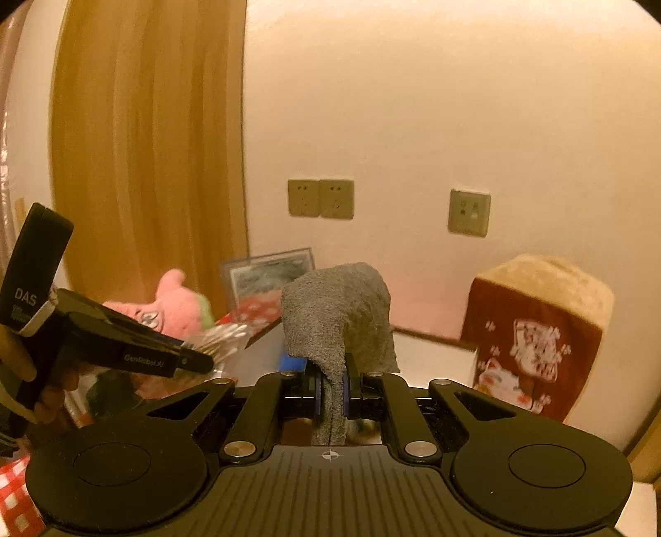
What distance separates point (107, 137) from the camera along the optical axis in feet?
1.289

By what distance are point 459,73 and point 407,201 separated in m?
0.306

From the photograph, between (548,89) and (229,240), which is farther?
(229,240)

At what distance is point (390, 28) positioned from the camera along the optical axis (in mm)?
487

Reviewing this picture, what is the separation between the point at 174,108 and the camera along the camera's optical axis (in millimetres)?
510

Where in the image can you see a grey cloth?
[339, 314]

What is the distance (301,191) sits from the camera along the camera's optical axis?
2.344 ft

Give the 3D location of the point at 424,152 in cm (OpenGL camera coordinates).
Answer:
(19.2, 27.0, -56.9)

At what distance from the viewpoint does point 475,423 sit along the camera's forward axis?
63 millimetres

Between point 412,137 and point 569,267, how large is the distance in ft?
1.306

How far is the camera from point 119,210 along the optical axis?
0.458m

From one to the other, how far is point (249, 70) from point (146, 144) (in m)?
0.366

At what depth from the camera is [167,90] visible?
475mm

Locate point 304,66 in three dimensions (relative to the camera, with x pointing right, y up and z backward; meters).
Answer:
(-0.062, 0.515, -0.595)

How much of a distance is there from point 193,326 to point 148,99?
45.6 centimetres

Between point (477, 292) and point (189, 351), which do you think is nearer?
point (189, 351)

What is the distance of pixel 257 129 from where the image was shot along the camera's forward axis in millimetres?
700

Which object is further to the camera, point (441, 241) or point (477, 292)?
point (441, 241)
